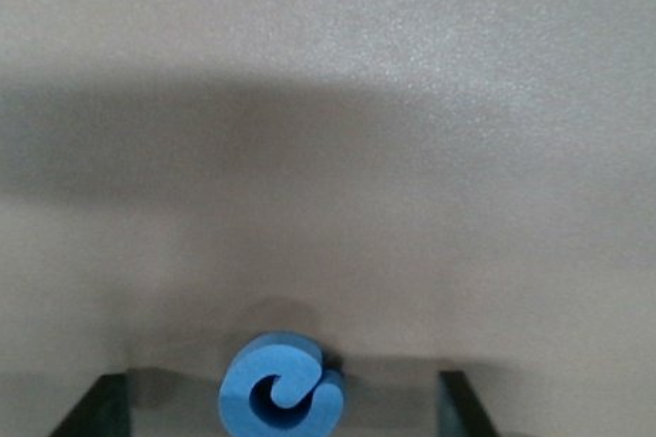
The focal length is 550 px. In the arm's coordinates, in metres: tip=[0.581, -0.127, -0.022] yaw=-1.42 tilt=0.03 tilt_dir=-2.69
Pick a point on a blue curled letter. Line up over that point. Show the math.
Blue curled letter: at (276, 395)
Spot straight below the gripper: (284, 383)
Gap right in the image ≈ -0.001 m
Gap up in the image ≈ 0.008 m (measured parallel to the ground, though from here the point appears below the landing spot)
Image right, in the arm's axes = (cos(yaw), sin(yaw)) = (cos(-1.42), sin(-1.42)) = (0.150, -0.989)
Image up, in the arm's axes = (-sin(yaw), cos(yaw)) = (0.989, 0.150)
Move = gap right × image right + gap up × image up = -0.001 × (0.150, -0.989) + 0.008 × (0.989, 0.150) = (0.008, 0.002) m
Target = tip + move = (0.581, -0.127) + (0.008, 0.002) = (0.589, -0.125) m
Length of the move = √(0.008² + 0.002²) = 0.008 m
Lined up to begin with (within 0.02 m)? 0.008 < 0.02, so yes
